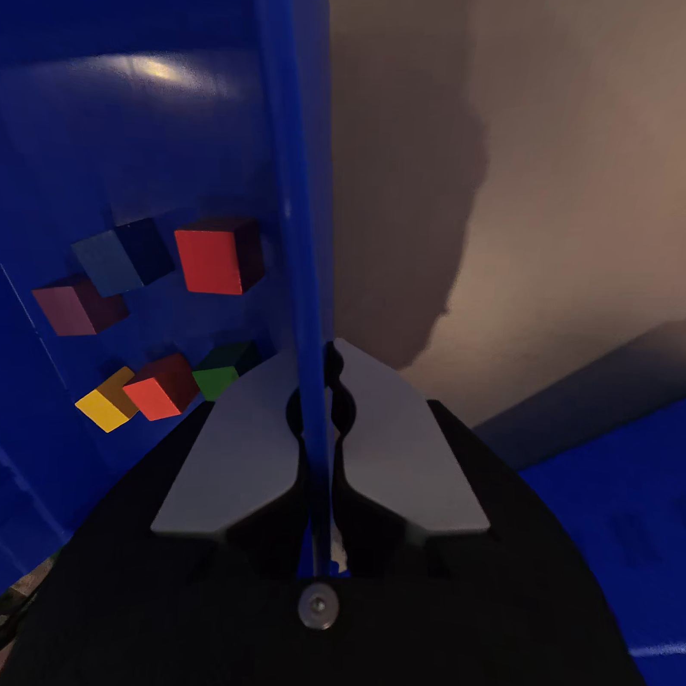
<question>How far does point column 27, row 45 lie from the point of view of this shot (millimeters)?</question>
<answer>132 millimeters</answer>
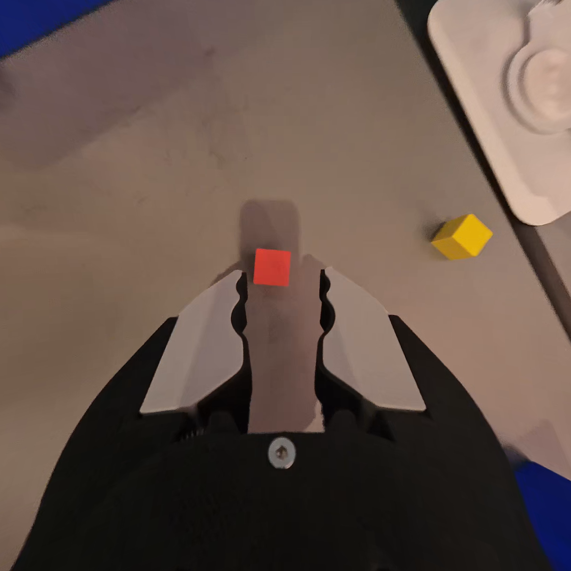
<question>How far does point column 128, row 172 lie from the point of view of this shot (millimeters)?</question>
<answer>185 millimeters</answer>
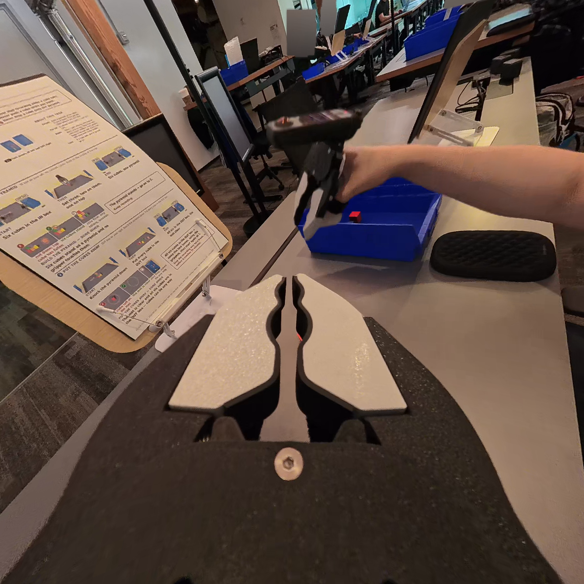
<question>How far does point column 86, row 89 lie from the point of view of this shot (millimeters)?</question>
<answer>3176 millimeters</answer>
